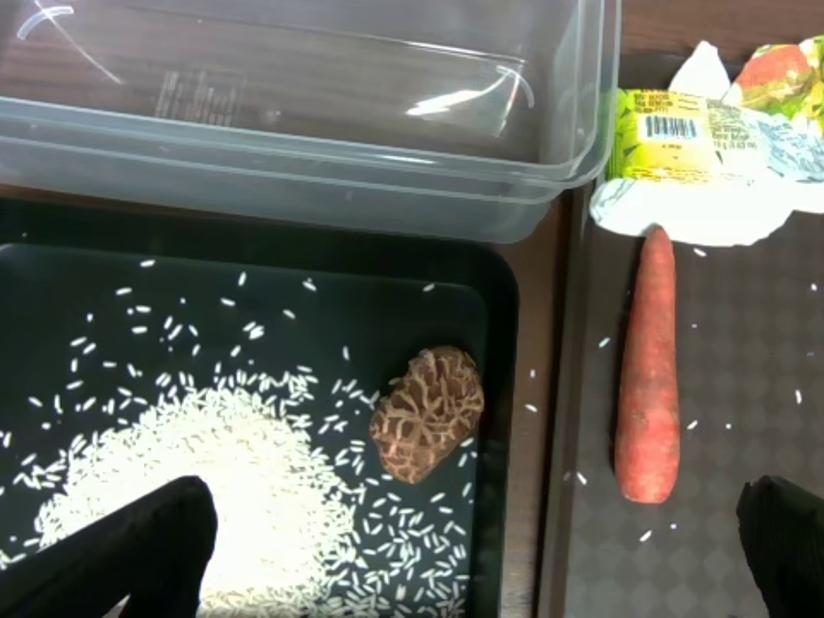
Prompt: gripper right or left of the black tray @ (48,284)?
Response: right

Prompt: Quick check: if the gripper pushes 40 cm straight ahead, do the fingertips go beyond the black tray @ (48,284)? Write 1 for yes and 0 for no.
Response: 1

